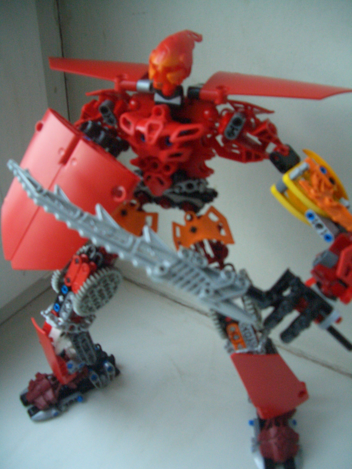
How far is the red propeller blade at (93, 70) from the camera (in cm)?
31.9
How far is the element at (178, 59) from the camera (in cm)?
27.8
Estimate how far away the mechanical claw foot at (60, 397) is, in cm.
35.1
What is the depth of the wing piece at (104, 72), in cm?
31.9
